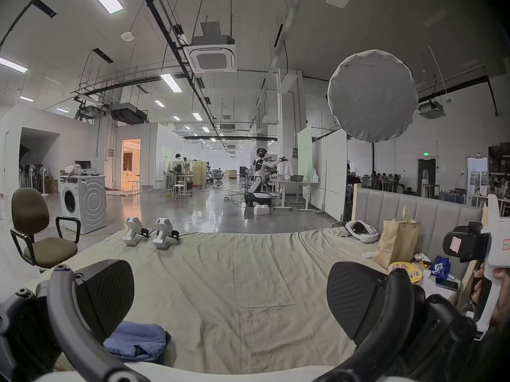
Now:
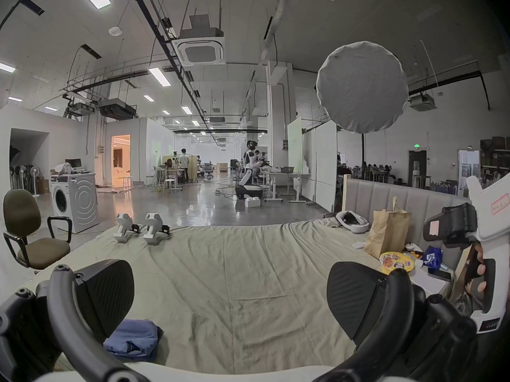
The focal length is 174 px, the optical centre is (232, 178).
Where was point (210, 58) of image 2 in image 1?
[221, 65]
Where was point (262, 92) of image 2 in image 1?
[272, 99]
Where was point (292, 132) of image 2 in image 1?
[302, 141]
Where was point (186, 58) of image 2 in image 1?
[197, 65]
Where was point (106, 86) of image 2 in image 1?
[117, 90]
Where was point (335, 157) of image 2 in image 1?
[344, 166]
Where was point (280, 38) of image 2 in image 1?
[291, 46]
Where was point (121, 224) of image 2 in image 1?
[130, 227]
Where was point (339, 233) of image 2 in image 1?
[348, 243]
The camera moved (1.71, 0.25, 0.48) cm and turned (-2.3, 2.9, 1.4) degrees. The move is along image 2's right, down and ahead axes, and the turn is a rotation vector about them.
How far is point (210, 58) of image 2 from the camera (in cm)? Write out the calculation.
In image 1: (221, 65)
Lens distortion: too large to triangulate
Depth by eye ≈ 317.8 cm
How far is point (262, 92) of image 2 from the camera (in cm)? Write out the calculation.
In image 1: (272, 99)
Lens distortion: too large to triangulate
Depth by eye ≈ 701.9 cm
